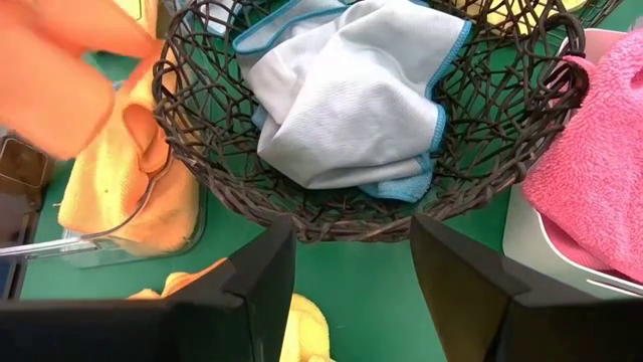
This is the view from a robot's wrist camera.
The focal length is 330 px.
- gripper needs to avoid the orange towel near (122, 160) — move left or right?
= right
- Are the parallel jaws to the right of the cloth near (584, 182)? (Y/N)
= N
